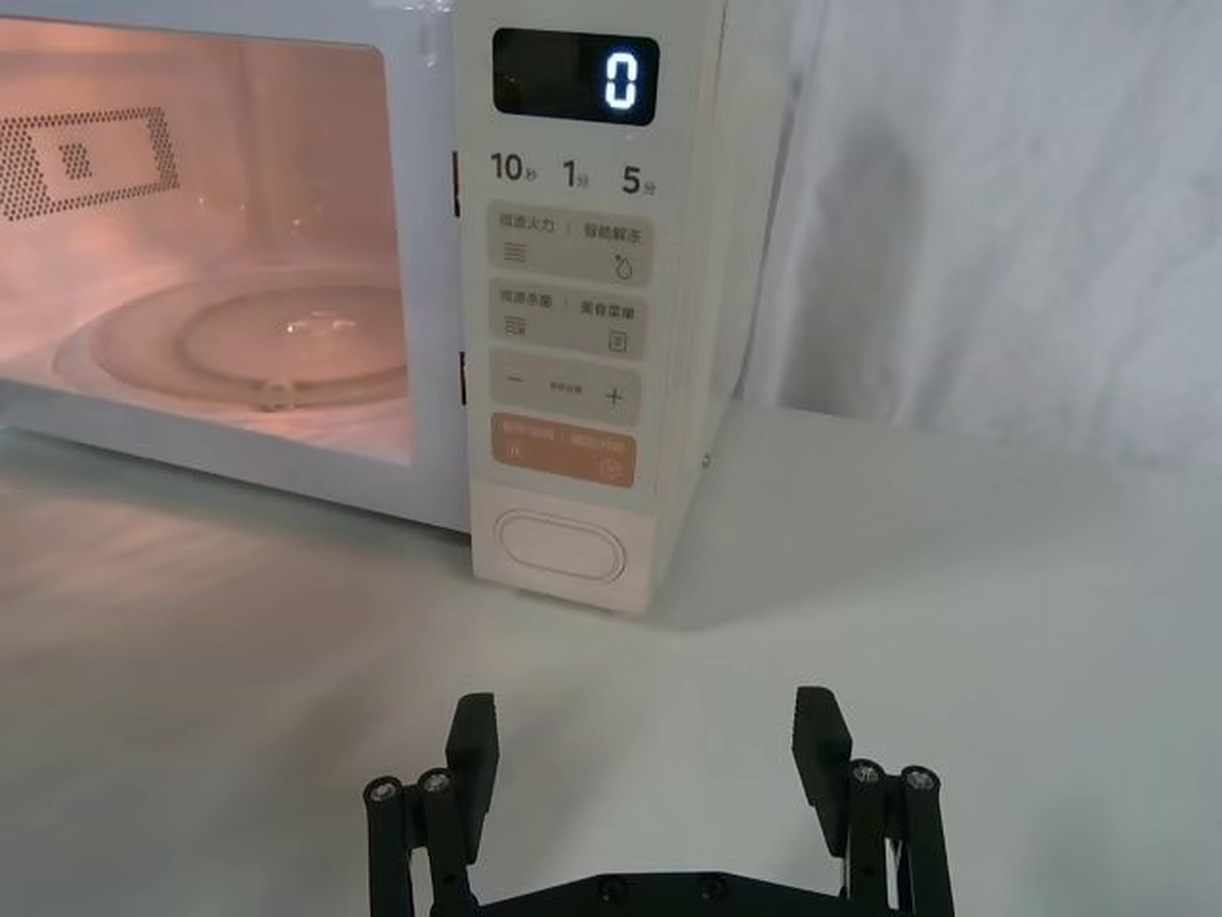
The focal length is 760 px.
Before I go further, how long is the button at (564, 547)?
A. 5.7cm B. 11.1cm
A. 5.7cm
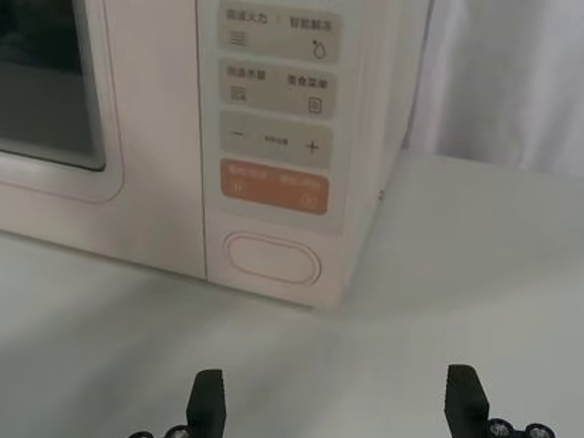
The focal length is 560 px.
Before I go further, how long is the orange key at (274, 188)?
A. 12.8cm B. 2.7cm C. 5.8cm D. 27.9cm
C. 5.8cm
